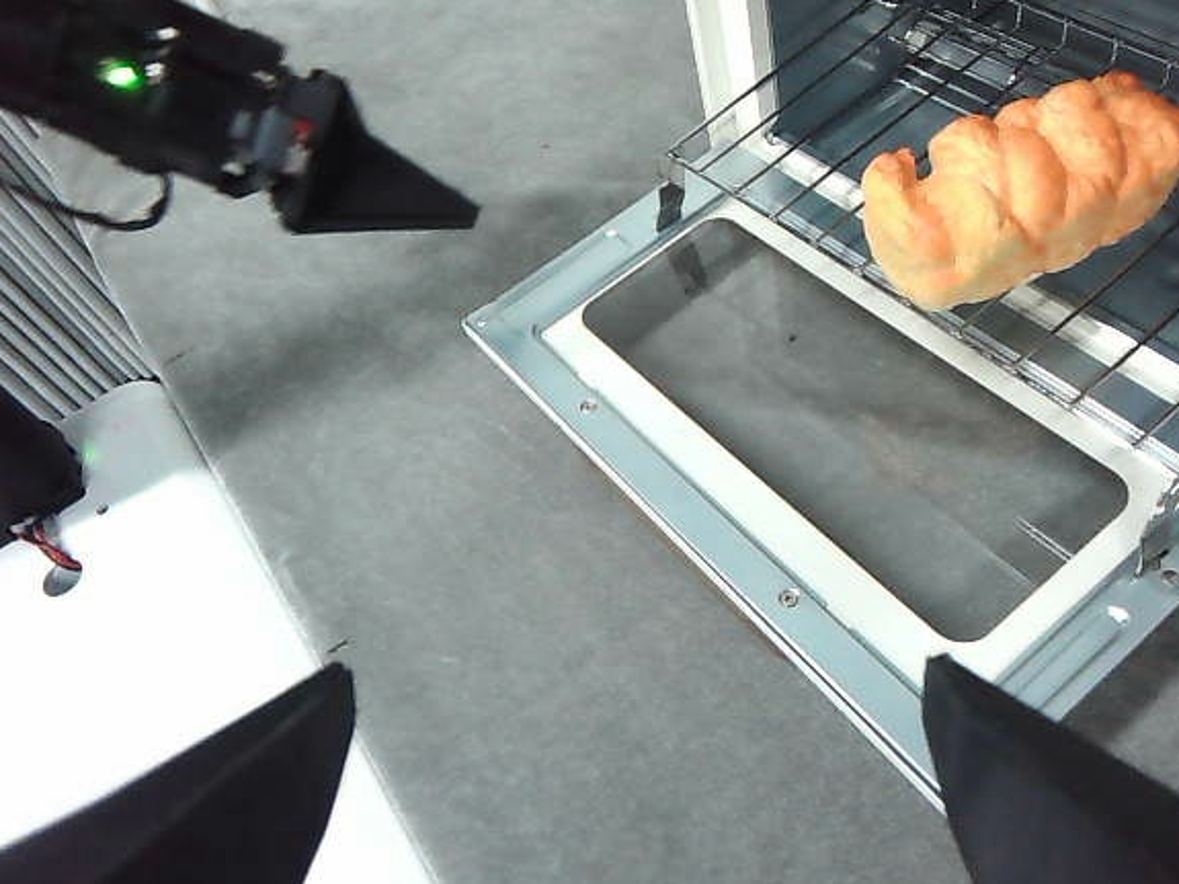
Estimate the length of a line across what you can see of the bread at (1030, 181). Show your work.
Real size ≈ 5.8 cm
Edges: (1002, 110), (1065, 268)
Apparent size = √((1065 - 1002)² + (268 - 110)²) = 170 px
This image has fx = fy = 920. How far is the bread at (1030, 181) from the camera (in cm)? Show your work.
Depth = focal length × real size / apparent size = 920 × 5.8 / 170 = 31.4 cm
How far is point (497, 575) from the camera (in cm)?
39.7
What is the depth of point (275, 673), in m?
0.391
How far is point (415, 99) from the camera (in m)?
0.611
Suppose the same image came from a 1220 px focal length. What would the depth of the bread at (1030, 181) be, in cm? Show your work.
Depth = focal length × real size / apparent size = 1220 × 5.8 / 170 = 41.6 cm
